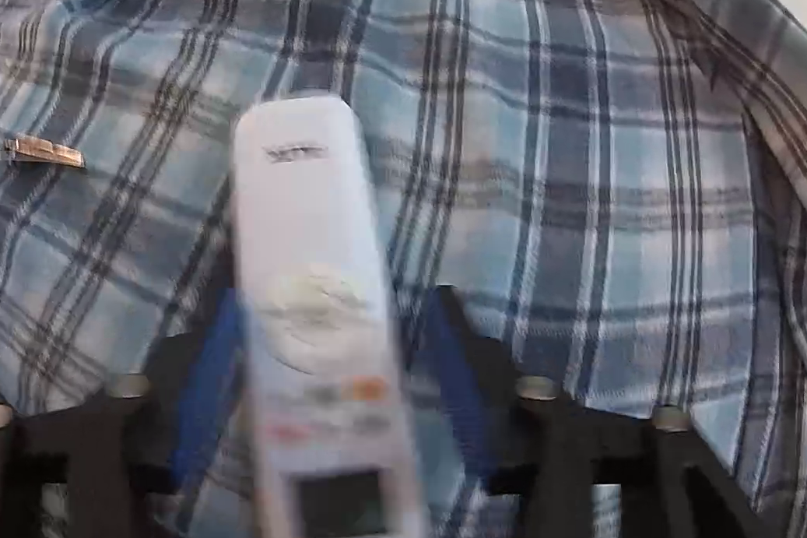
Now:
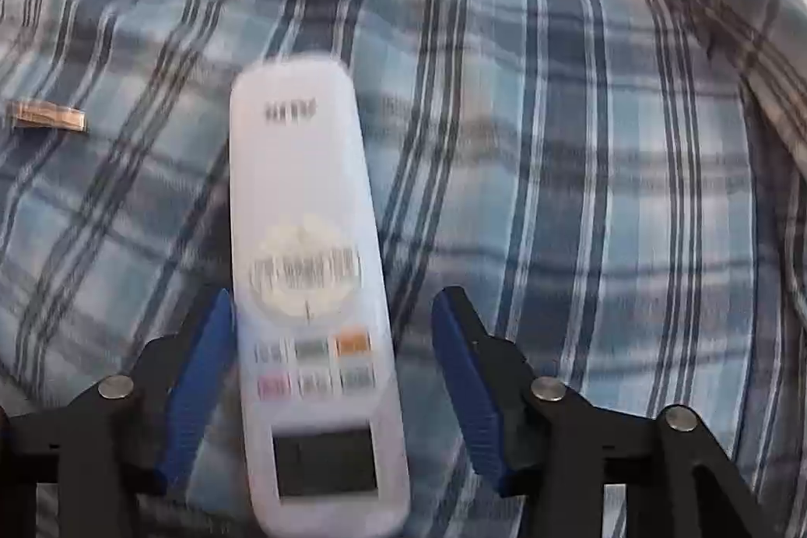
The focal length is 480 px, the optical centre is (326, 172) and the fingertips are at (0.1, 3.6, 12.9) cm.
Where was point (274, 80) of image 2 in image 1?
[275, 119]
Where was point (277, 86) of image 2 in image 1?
[279, 125]
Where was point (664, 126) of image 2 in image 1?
[666, 160]
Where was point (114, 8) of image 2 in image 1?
[110, 39]
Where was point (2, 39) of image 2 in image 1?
out of view
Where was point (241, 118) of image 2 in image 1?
[244, 156]
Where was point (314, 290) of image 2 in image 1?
[322, 337]
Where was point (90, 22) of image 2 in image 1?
[87, 54]
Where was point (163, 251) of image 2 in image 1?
[164, 293]
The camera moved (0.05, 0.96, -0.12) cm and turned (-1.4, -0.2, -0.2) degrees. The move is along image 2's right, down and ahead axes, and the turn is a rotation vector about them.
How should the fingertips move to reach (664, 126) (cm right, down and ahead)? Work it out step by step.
Same point in image 1: (666, 160)
Lens distortion: too large to triangulate
Depth ≈ 14.5 cm
Right of the camera ≈ 12.5 cm
Down from the camera ≈ -1.7 cm
Offset = (right, down, depth) - fingertips = (12.5, -1.7, 14.5) - (0.1, 3.6, 12.9) = (12.4, -5.3, 1.6) cm
Between the fingers? no
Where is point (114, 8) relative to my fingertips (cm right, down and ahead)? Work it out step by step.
Same point in image 1: (110, 39)
Lens distortion: too large to triangulate
Depth ≈ 18.4 cm
Right of the camera ≈ -9.2 cm
Down from the camera ≈ -7.1 cm
Offset = (right, down, depth) - fingertips = (-9.2, -7.1, 18.4) - (0.1, 3.6, 12.9) = (-9.3, -10.7, 5.5) cm
Between the fingers? no
